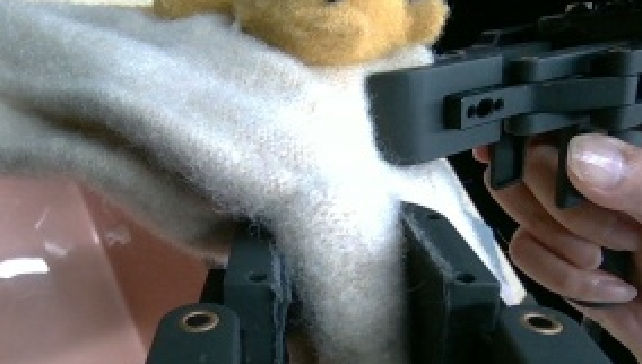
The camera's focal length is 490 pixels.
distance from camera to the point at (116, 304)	273 mm
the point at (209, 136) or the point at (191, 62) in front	the point at (209, 136)
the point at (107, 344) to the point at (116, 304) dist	24 mm
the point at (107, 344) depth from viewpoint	258 mm
